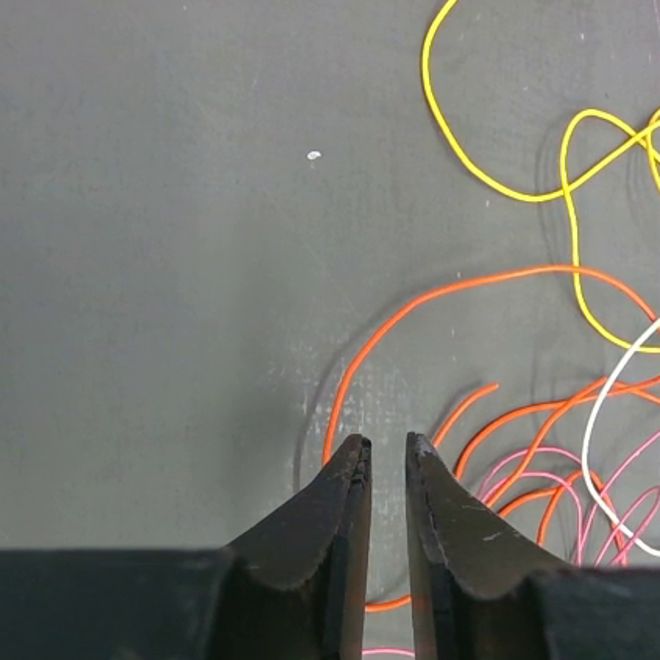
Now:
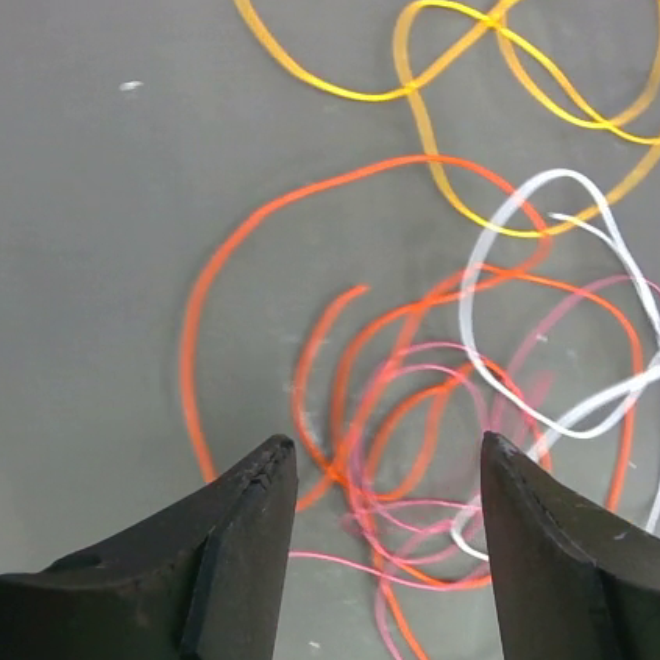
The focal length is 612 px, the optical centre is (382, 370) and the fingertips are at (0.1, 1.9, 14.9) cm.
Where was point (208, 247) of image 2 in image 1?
[360, 326]
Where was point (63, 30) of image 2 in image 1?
[260, 93]
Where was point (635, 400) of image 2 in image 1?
out of view
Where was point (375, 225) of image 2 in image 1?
[511, 324]
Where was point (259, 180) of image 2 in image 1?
[416, 266]
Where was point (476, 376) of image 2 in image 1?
[579, 485]
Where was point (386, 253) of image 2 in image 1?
[516, 353]
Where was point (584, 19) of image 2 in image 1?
out of view
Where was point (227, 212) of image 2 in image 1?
[382, 294]
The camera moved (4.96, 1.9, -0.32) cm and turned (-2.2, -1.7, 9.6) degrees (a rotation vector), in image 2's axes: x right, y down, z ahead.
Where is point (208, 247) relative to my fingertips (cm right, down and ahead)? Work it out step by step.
Match in image 1: (360, 326)
Lens distortion: small
With the camera's turn undone = (360, 326) rotated by (2.2, 1.7, -9.6) degrees = (369, 305)
Parallax in x = 369 − 208 = 161 px
Pixels from centre = 369 − 382 = -13 px
Depth = (focal length × move right − pixels from centre × move ahead) ÷ parallax = (612 × 4.96 − (-13) × (-0.32)) ÷ 161 = (3035.52 − 4.16) ÷ 161 = 3031.36 ÷ 161 = 18.8 cm
Right of the camera = (x − centre x) × depth ÷ focal length = (208 − 382) × 18.8 ÷ 612 = -5.3 cm
Down from the camera = (y − centre y) × depth ÷ focal length = (247 − 370) × 18.8 ÷ 612 = -3.8 cm
Offset = (right, down, depth) − fingertips = (-5.3, -3.8, 18.8) − (0.1, 1.9, 14.9) = (-5.4, -5.7, 3.9) cm
Between the fingers? no
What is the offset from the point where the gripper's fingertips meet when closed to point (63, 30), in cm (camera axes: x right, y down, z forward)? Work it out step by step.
Match in image 1: (260, 93)
Lens distortion: small
With the camera's turn undone = (260, 93) rotated by (2.2, 1.7, -9.6) degrees = (230, 89)
Parallax in x = 230 − 63 = 167 px
Pixels from centre = 230 − 382 = -152 px
Depth = (focal length × move right − pixels from centre × move ahead) ÷ parallax = (612 × 4.96 − (-152) × (-0.32)) ÷ 167 = (3035.52 − 48.64) ÷ 167 = 2986.88 ÷ 167 = 17.9 cm
Right of the camera ≈ -9.5 cm
Down from the camera ≈ -10.1 cm
Offset = (right, down, depth) − fingertips = (-9.5, -10.1, 17.9) − (0.1, 1.9, 14.9) = (-9.6, -12.0, 3.0) cm
Between the fingers? no
